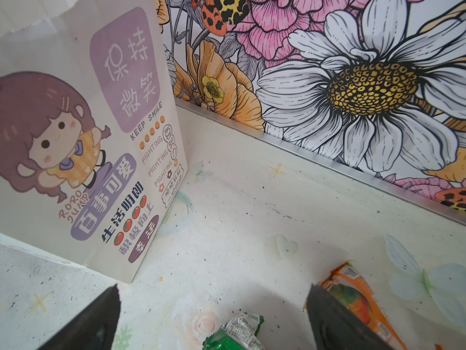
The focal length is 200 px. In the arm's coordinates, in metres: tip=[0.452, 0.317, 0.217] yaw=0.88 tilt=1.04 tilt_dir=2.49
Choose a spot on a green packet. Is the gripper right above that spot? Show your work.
Green packet: at (235, 336)
Where the gripper would land: (221, 311)
Error right in the picture: about 0.016 m
Error up in the picture: about -0.022 m
Picture right, in the arm's axes = (cos(yaw), sin(yaw)) = (cos(0.88), sin(0.88)) = (0.637, 0.771)
Picture up, in the arm's axes = (-sin(yaw), cos(yaw)) = (-0.771, 0.637)
Move = error right * picture right + error up * picture up = 0.016 * (0.637, 0.771) + (-0.022) * (-0.771, 0.637) = (0.027, -0.002) m
Goal = tip + move = (0.452, 0.317) + (0.027, -0.002) = (0.479, 0.315) m
Distance to move = sqrt(0.027^2 + (-0.002)^2) = 0.027 m
Lined up (within 0.02 m)? 0.027 >= 0.02, so no
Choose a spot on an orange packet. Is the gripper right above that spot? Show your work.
Orange packet: at (344, 283)
Where the gripper would land: (221, 311)
Error right in the picture: about 0.141 m
Error up in the picture: about 0.022 m
Picture right, in the arm's axes = (cos(yaw), sin(yaw)) = (cos(0.88), sin(0.88)) = (0.637, 0.771)
Picture up, in the arm's axes = (-sin(yaw), cos(yaw)) = (-0.771, 0.637)
Move = error right * picture right + error up * picture up = 0.141 * (0.637, 0.771) + 0.022 * (-0.771, 0.637) = (0.073, 0.123) m
Goal = tip + move = (0.452, 0.317) + (0.073, 0.123) = (0.525, 0.440) m
Distance to move = sqrt(0.073^2 + 0.123^2) = 0.143 m
Lined up (within 0.02 m)? 0.143 >= 0.02, so no
